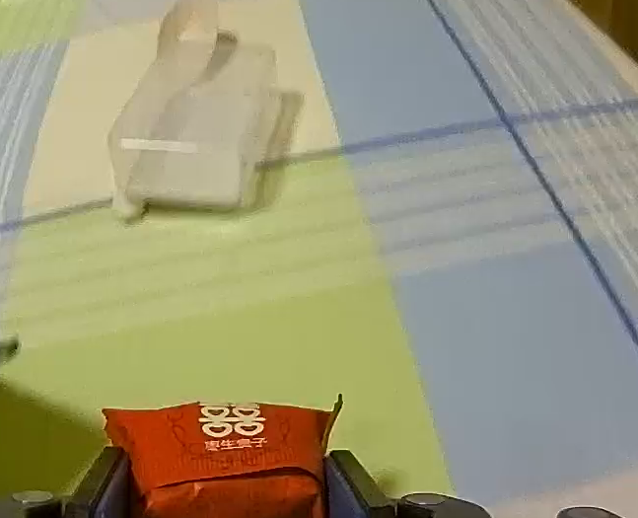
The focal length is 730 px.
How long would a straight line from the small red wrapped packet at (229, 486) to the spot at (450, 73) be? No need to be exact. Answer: Roughly 11 inches.
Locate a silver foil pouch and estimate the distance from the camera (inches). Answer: I can't spot any silver foil pouch.
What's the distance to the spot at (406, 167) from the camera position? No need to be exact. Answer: Roughly 12 inches.
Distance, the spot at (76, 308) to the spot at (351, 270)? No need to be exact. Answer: Roughly 4 inches.
